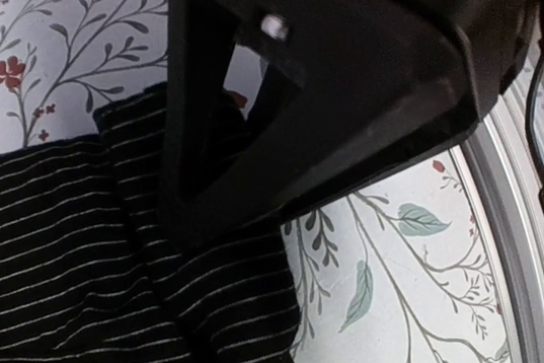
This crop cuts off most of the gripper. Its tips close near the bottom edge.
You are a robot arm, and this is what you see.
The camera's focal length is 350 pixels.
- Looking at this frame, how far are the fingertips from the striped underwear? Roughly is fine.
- about 2 inches
